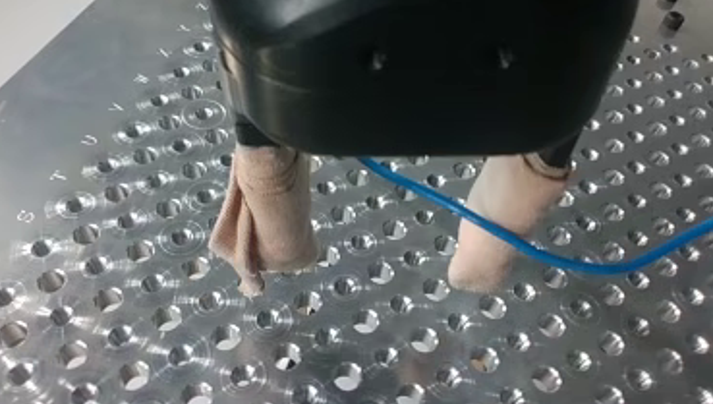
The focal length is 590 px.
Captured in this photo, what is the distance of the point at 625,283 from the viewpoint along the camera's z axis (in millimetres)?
211

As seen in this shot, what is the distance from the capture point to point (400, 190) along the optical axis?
0.752 ft

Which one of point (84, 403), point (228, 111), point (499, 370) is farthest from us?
point (228, 111)

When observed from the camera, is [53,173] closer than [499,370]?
No

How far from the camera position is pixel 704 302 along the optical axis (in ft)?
0.689

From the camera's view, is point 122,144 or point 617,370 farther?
point 122,144

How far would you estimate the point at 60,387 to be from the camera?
0.166m

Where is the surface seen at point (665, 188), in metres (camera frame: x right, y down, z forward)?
(0.129, -0.006, 0.246)

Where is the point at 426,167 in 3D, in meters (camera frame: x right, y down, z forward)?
(0.028, -0.014, 0.238)

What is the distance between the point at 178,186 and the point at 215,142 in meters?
0.028

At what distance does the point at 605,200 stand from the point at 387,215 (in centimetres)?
9.0

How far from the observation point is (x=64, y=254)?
0.194m

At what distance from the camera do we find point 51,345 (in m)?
0.174

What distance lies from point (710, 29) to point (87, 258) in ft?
1.100

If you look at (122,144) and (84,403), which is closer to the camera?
(84,403)

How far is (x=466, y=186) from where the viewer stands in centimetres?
23.4

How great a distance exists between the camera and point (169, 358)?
176mm

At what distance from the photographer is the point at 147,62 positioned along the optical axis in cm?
26.0

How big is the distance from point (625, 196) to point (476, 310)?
8.9cm

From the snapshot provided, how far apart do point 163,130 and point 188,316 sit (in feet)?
0.278

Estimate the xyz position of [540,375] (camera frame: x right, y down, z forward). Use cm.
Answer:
(5.8, 5.5, 18.5)

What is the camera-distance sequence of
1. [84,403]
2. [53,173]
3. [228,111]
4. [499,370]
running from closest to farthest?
[84,403] → [499,370] → [53,173] → [228,111]
